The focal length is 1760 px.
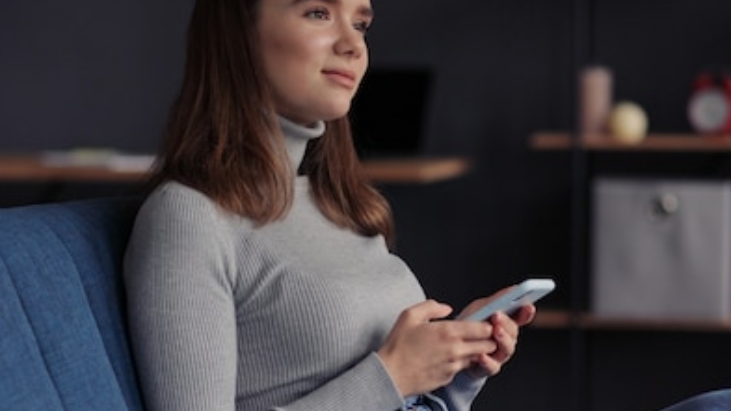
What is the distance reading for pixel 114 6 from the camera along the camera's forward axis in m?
5.13

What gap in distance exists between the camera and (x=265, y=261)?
201 cm

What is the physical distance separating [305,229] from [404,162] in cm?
237

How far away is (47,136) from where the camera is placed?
518 cm

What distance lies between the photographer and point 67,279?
73.7 inches

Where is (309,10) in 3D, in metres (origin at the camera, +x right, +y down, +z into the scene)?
(-0.07, -0.24, 2.12)

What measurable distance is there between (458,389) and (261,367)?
0.30m

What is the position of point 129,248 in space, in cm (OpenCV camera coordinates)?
(-27, 5, 200)

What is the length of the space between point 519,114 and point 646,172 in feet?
1.29

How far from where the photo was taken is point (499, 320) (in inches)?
81.5

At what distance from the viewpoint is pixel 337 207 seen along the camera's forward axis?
2.22m

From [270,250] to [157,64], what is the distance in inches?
125

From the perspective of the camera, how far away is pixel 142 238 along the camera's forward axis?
1965 millimetres

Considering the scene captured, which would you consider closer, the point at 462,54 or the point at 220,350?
the point at 220,350

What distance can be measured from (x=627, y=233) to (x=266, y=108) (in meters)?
2.60

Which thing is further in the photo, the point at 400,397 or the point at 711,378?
the point at 711,378

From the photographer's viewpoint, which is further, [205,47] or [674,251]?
[674,251]

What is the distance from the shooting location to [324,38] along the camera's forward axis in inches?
83.3

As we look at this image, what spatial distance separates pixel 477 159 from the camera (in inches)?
198

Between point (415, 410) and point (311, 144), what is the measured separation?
1.40ft

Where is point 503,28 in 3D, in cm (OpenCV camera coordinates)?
(39, -50, 498)
